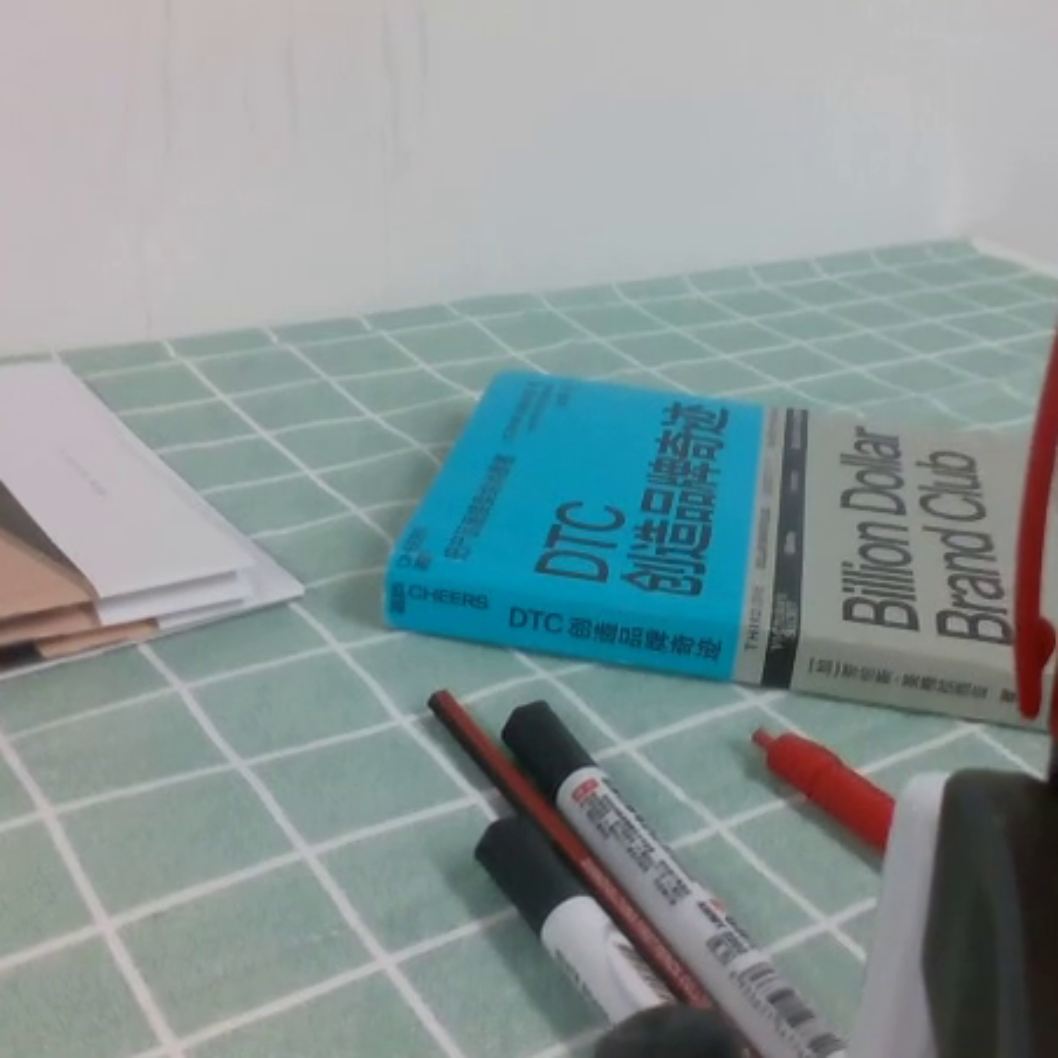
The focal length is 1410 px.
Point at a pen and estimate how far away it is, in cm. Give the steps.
Pixel: (754, 995)
Edge pixels: (655, 925), (703, 887)
Apparent span = √((703 - 655)² + (925 - 887)²) = 61 px
Physical span ≈ 1.4 cm
Distance = focal length · physical span / apparent span = 1410 · 1.4 / 61 = 32.4 cm
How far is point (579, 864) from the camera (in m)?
0.339
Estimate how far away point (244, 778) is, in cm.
36.6
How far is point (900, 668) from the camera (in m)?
0.412
